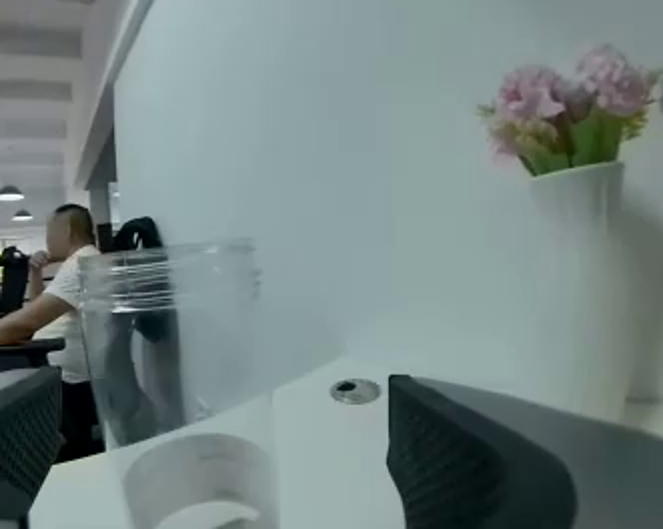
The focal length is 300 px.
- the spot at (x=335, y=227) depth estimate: 524 mm.
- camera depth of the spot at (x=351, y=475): 271 mm.
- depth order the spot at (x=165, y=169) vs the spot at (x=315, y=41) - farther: The spot at (x=165, y=169).
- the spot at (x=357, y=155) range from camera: 471 mm.
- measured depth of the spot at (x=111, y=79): 1357 mm.
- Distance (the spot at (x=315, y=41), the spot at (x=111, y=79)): 1803 mm.
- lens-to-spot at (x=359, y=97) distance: 445 mm.
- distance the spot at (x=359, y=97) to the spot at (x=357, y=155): 91 mm.
